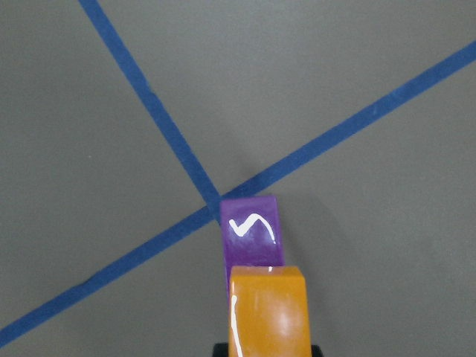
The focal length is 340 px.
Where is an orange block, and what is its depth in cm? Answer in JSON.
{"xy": [268, 299], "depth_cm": 13.9}
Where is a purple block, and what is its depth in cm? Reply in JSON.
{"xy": [250, 219], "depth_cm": 17.9}
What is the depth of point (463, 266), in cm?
19.8
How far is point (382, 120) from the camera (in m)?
0.202
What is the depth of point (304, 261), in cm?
20.4
